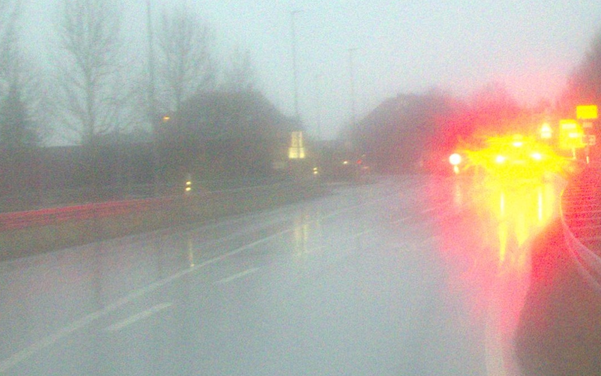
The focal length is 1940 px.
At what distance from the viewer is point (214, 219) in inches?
2078

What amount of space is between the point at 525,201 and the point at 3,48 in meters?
36.2

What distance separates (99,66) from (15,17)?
15.3m

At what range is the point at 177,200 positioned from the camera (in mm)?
52806

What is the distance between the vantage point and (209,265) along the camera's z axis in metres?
52.9

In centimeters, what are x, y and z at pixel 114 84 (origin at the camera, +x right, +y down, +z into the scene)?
(-539, -296, 5631)

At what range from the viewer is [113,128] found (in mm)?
56614

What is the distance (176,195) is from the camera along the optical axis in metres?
52.9

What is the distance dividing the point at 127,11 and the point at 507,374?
4443cm

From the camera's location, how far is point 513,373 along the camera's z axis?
43.3 feet

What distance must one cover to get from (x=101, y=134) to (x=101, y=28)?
307cm

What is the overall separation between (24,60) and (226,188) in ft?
38.2

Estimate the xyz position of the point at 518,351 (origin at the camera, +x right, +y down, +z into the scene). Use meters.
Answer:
(1.65, 1.23, 14.69)

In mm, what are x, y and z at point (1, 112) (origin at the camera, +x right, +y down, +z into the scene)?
(-6401, -1604, 41616)

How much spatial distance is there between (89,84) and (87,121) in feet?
3.51

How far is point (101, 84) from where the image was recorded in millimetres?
56042

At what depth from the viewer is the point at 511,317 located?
17.7m

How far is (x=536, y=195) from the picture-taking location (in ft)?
244
